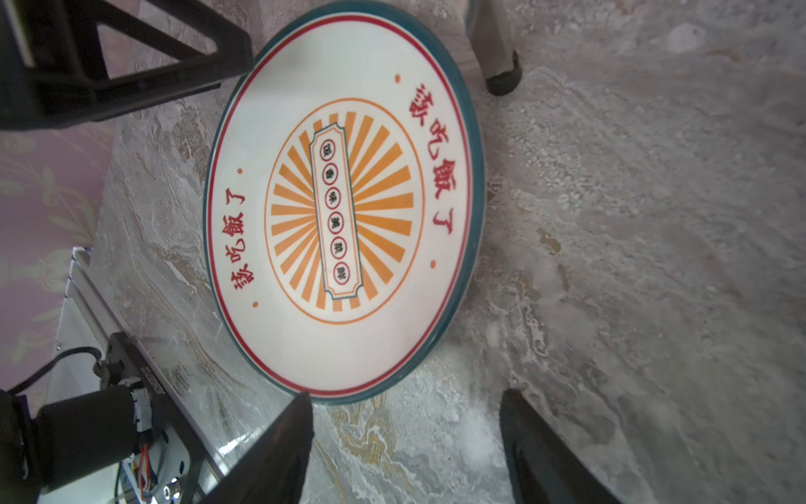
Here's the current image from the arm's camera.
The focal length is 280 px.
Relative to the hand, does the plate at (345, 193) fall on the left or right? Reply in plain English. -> Left, judging by the image.
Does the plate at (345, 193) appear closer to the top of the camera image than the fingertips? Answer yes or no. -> Yes.
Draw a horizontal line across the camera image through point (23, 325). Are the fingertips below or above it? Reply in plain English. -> In the camera image, the fingertips are below point (23, 325).
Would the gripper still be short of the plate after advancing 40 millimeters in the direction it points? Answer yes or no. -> yes
